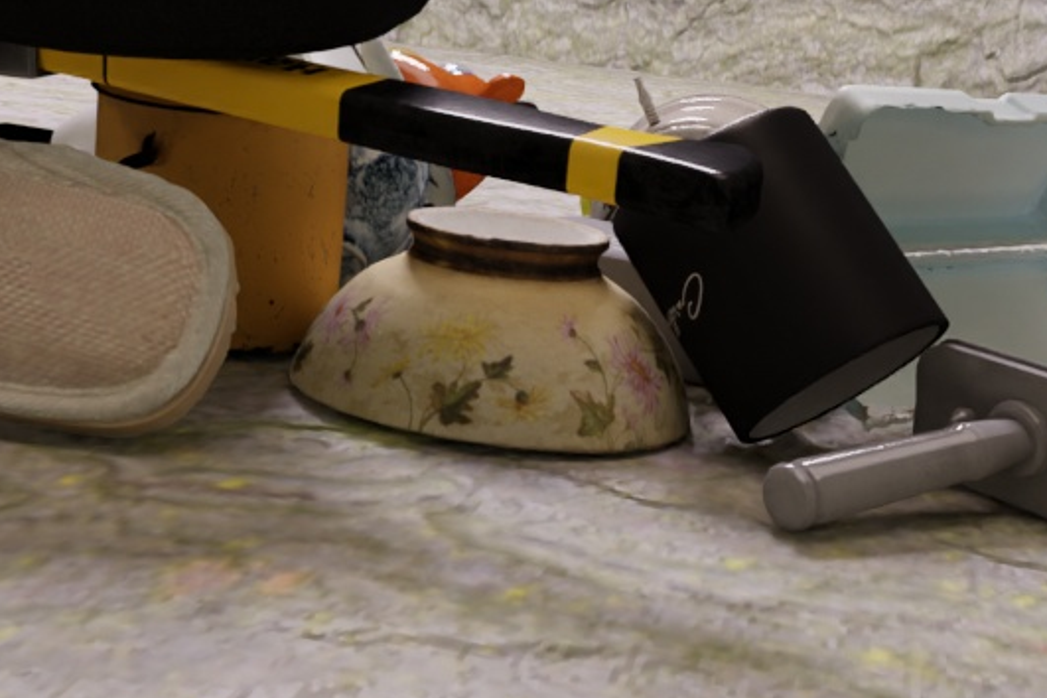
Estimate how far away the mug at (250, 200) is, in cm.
68.0
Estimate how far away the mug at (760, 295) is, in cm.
62.8
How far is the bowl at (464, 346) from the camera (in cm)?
63.8
